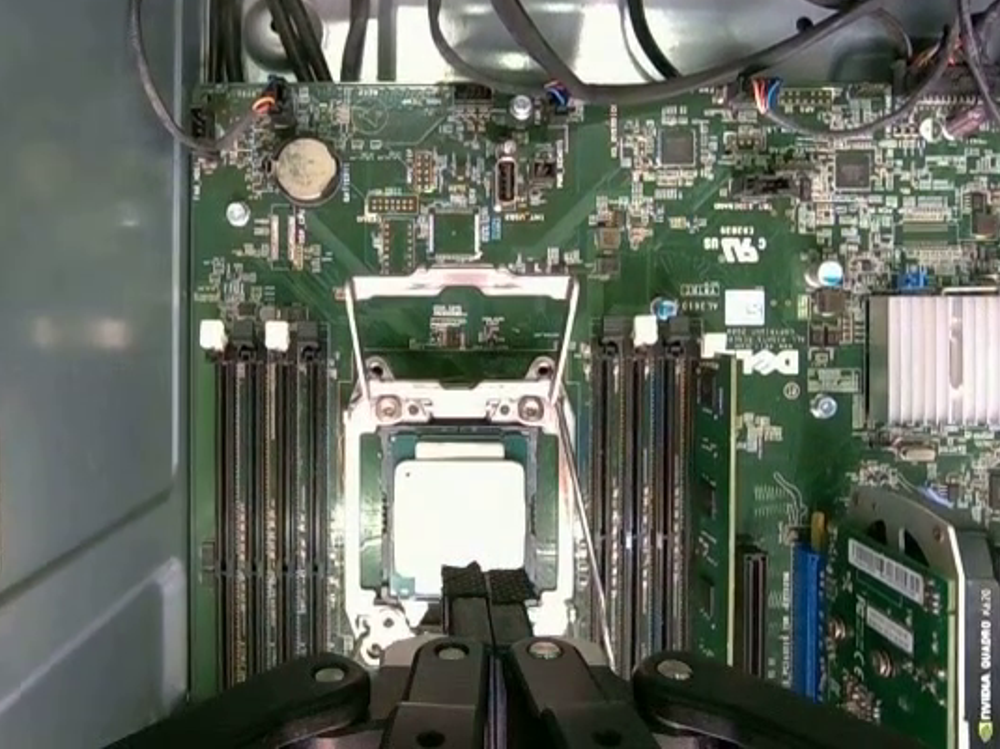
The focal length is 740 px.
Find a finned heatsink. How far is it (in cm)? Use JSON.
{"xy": [944, 352], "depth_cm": 23.2}
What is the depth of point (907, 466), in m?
0.243
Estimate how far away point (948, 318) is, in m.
0.234
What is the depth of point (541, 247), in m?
0.246
